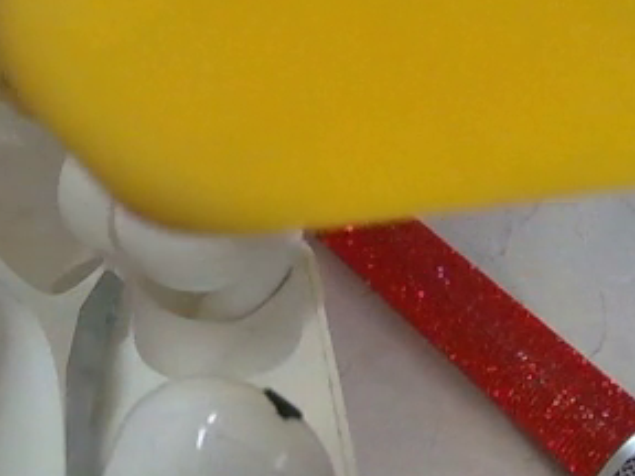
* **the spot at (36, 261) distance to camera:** 7.6 centimetres
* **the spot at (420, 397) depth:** 38.2 centimetres
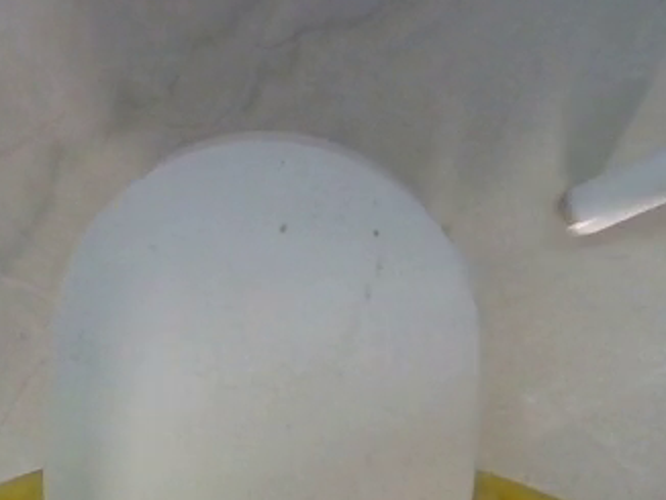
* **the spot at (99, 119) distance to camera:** 10.2 centimetres
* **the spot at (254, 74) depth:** 10.2 centimetres
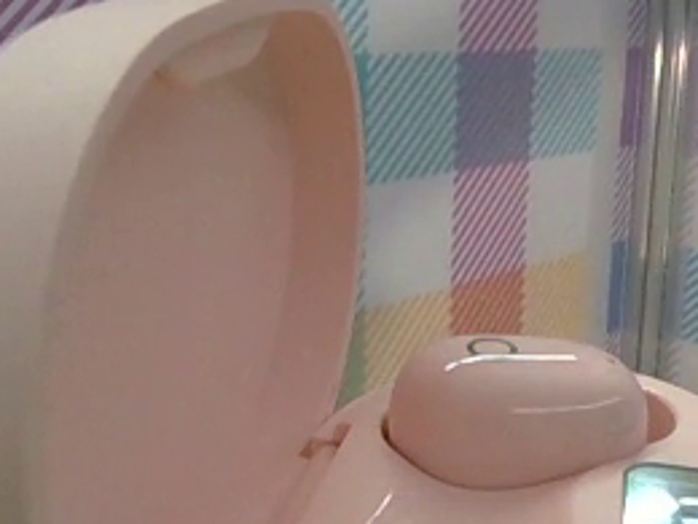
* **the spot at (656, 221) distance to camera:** 94.2 centimetres
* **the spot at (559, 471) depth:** 7.8 centimetres
